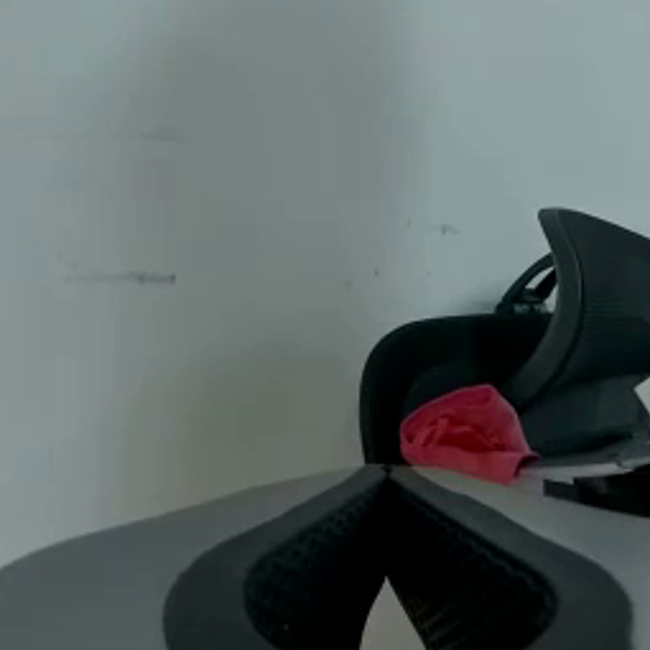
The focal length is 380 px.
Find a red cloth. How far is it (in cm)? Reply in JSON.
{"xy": [467, 432], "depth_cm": 22.7}
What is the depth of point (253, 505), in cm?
8.2
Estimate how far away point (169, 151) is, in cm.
24.7
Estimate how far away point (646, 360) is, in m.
0.388
